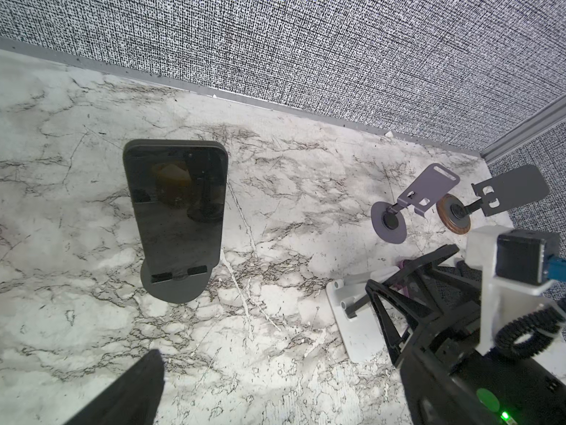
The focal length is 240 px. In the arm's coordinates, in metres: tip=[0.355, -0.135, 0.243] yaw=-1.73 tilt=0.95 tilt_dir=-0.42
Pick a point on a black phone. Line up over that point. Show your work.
Black phone: pixel (175, 171)
Spot straight below the gripper: (211, 353)
Error right in the picture: about -0.057 m
Error up in the picture: about 0.117 m
Picture right, in the arm's axes = (cos(yaw), sin(yaw)) = (cos(-1.73), sin(-1.73)) = (-0.159, -0.987)
Picture up, in the arm's axes = (-sin(yaw), cos(yaw)) = (0.987, -0.159)
Move = error right * picture right + error up * picture up = -0.057 * (-0.159, -0.987) + 0.117 * (0.987, -0.159) = (0.125, 0.038) m
Target = tip + move = (0.355, -0.135) + (0.125, 0.038) = (0.480, -0.097) m
Distance to move = sqrt(0.125^2 + 0.038^2) = 0.131 m
Lined up before moving (within 0.02 m)? 0.131 >= 0.02, so no
